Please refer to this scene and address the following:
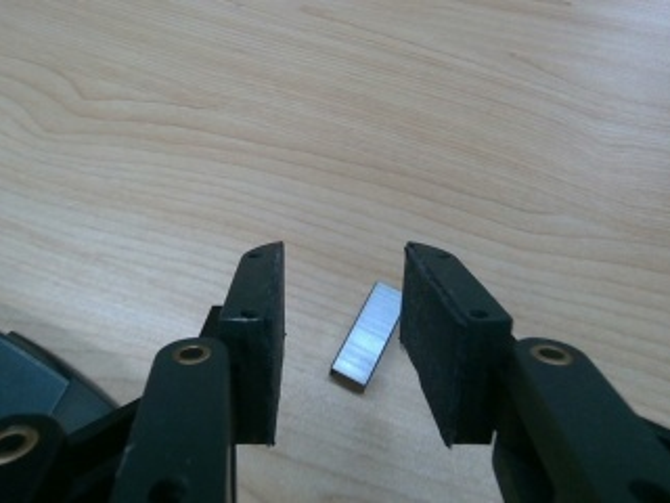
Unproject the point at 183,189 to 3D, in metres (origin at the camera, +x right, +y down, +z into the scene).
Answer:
(-0.064, -0.026, 0.189)

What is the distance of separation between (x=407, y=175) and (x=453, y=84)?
0.208ft

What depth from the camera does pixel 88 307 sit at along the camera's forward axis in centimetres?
16.1

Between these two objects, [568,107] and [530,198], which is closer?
[530,198]

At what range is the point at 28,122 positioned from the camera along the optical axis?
205 mm

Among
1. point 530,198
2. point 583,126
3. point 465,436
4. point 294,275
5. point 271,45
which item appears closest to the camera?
point 465,436

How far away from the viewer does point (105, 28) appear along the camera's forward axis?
242 millimetres

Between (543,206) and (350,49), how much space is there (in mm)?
125

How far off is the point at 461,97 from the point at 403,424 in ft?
0.508

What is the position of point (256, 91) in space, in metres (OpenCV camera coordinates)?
(-0.039, -0.078, 0.220)

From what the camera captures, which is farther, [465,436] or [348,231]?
[348,231]

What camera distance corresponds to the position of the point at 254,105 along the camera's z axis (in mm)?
215

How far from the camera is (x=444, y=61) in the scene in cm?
23.5

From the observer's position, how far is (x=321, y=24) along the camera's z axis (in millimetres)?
248

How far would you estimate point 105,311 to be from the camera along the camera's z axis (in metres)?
0.160

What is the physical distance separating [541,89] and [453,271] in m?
0.180

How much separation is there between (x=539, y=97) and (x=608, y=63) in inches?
1.90

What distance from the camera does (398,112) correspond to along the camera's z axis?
0.216m

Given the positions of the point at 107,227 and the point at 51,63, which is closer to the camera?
the point at 107,227

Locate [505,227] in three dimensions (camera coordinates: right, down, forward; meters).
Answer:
(0.067, -0.010, 0.185)

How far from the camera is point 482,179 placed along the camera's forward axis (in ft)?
0.647

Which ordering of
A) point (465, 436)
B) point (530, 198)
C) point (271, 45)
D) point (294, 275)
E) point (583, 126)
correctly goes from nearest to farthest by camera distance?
point (465, 436)
point (294, 275)
point (530, 198)
point (583, 126)
point (271, 45)

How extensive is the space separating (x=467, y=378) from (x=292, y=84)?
0.611 feet
